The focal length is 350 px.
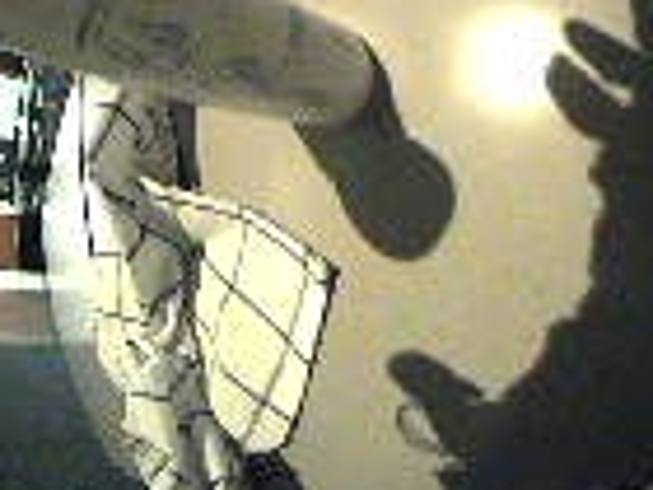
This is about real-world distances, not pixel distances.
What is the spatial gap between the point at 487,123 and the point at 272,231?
0.134 m

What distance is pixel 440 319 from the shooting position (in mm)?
155

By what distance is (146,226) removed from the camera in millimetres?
257

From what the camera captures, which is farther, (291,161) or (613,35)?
(291,161)

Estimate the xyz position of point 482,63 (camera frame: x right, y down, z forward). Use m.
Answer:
(0.061, -0.067, 0.116)

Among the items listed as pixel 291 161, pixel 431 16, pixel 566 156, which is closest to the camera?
pixel 566 156

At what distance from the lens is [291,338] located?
0.728 ft

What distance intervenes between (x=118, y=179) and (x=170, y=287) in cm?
9.0

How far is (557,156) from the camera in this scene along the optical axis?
107mm

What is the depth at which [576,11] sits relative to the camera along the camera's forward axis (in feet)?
0.282

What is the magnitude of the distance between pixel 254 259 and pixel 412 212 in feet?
0.382

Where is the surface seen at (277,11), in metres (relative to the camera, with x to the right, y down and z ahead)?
(-0.022, -0.081, 0.110)

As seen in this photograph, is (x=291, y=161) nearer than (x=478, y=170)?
No

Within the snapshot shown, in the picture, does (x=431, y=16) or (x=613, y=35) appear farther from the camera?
(x=431, y=16)

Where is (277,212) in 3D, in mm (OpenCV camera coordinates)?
(-28, -18, 214)

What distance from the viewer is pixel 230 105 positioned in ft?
0.419

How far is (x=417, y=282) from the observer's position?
159 millimetres

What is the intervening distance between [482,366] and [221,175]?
198 millimetres

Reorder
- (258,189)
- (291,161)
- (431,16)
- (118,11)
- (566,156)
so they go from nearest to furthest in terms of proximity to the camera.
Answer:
(118,11) < (566,156) < (431,16) < (291,161) < (258,189)

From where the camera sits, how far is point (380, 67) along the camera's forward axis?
0.489 feet

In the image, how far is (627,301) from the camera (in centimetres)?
10.4

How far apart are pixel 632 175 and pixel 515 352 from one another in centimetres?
8.1

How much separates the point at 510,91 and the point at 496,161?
1.10 inches
